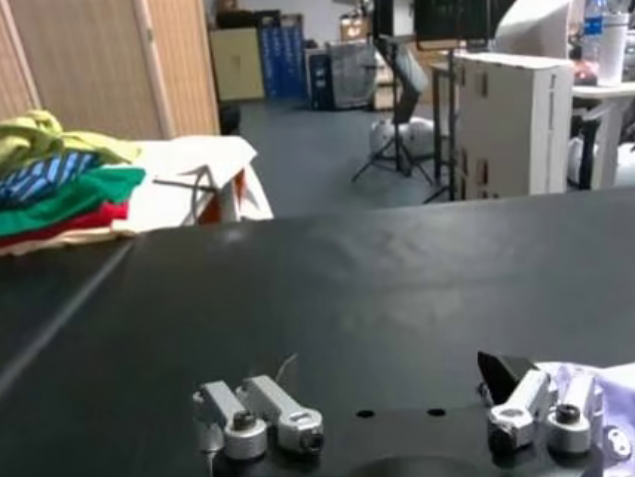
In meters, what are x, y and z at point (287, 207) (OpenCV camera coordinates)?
(-0.180, -0.192, 3.075)

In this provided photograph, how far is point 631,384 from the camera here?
0.762 ft

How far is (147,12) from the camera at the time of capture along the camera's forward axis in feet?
6.334

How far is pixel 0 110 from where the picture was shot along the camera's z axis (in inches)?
80.01

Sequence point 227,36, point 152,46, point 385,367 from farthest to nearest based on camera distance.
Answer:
point 227,36
point 152,46
point 385,367

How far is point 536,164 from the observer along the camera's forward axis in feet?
4.224

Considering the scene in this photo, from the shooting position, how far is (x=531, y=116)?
124.3cm

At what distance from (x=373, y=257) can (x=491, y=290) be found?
0.427 feet

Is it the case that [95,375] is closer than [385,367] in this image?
No

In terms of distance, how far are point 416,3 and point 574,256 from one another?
1937 mm

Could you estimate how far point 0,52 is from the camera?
77.85 inches

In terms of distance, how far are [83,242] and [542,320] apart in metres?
0.533

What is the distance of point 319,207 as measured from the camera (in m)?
3.018

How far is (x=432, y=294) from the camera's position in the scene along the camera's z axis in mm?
419

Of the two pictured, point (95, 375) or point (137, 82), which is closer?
point (95, 375)

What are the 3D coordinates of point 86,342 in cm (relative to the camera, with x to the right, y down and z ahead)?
(-18.8, 8.6, 42.1)

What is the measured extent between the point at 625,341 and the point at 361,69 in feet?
20.027

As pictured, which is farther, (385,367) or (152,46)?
(152,46)

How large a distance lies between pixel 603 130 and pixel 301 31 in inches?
253.33

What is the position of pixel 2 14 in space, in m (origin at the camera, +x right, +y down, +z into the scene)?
(-1.155, -0.826, 1.944)

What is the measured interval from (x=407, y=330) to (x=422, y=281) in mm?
77

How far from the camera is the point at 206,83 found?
248.2 centimetres

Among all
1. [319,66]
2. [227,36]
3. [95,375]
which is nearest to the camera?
[95,375]
